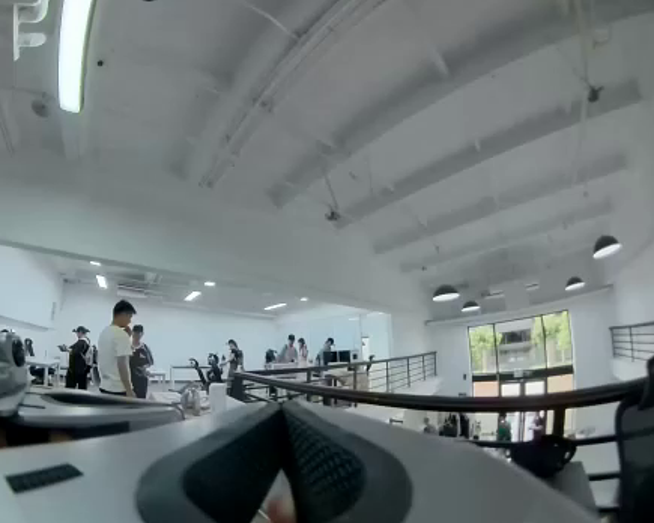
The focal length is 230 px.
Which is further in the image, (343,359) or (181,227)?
(343,359)

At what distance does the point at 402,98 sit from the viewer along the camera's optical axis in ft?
7.26

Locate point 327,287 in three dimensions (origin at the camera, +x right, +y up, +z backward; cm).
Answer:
(0.6, -47.2, -407.4)

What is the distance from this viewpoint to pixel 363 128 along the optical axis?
2.54 m

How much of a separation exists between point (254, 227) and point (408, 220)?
3.07 metres

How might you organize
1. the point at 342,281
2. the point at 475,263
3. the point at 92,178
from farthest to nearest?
1. the point at 475,263
2. the point at 342,281
3. the point at 92,178

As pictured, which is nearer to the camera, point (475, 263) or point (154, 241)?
point (154, 241)

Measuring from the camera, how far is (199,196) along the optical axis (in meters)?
2.60

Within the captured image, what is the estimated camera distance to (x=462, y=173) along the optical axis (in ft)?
11.10

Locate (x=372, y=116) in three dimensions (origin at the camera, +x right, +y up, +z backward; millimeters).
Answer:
(553, 1654, -2426)

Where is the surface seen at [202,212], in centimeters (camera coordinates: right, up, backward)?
(-159.2, 67.1, -264.4)

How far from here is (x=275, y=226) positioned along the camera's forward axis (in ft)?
11.60

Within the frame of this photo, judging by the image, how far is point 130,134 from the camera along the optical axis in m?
1.78

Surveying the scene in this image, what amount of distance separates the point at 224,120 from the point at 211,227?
1.34 metres

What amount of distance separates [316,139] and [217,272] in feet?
6.59

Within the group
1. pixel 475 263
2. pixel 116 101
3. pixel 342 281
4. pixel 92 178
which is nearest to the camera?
pixel 116 101

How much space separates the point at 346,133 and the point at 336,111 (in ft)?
1.10

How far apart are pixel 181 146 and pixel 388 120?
234.5 cm

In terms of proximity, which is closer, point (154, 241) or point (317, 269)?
point (154, 241)

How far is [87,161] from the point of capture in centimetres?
169.0

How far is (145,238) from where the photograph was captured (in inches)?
79.76

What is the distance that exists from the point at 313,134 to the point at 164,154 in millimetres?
1779

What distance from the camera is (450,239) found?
200.37 inches
